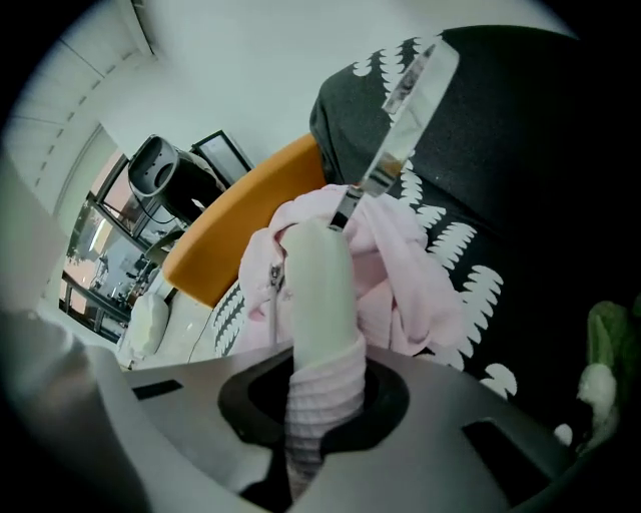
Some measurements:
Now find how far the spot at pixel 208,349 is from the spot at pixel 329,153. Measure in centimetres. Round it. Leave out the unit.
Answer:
125
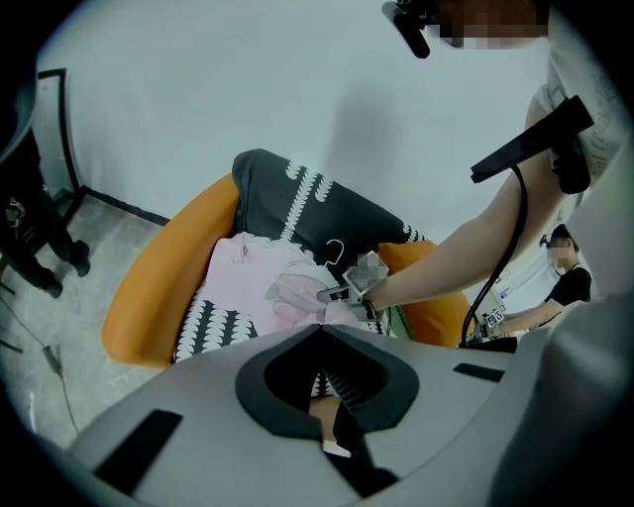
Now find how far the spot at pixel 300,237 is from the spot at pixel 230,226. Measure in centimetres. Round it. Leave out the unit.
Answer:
28
